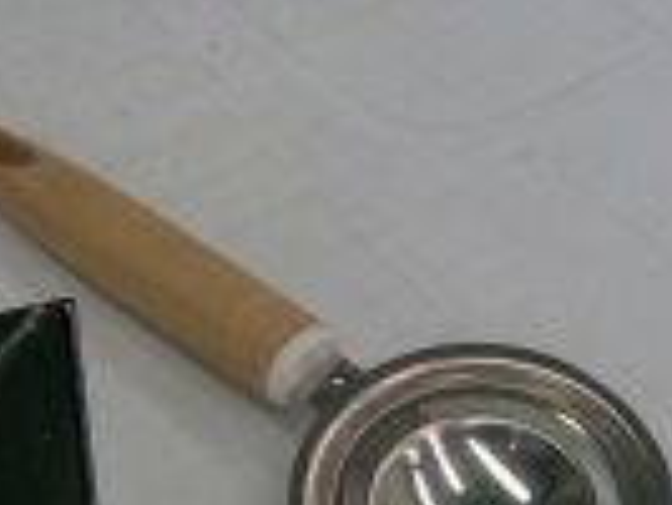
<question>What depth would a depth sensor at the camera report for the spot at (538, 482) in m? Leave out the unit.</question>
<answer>0.209</answer>
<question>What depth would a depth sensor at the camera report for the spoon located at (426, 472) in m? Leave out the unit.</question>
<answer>0.212</answer>
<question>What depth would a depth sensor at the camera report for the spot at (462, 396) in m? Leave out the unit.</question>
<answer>0.224</answer>
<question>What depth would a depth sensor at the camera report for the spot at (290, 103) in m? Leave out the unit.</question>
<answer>0.308</answer>
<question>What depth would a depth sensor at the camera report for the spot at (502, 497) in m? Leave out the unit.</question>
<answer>0.207</answer>
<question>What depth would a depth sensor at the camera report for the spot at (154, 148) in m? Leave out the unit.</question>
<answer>0.294</answer>
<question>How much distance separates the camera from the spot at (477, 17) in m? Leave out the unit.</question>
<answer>0.339</answer>
